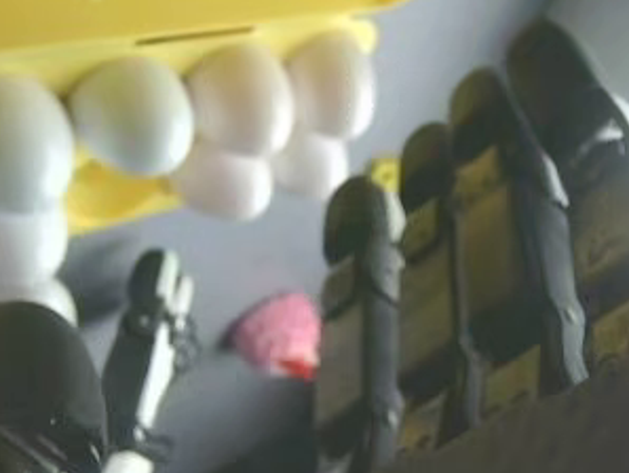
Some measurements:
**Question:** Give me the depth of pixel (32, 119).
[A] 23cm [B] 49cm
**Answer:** A

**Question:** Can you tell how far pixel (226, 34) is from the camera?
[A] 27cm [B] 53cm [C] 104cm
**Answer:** A

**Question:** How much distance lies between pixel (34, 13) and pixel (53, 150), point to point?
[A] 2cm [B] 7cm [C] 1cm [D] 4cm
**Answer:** D

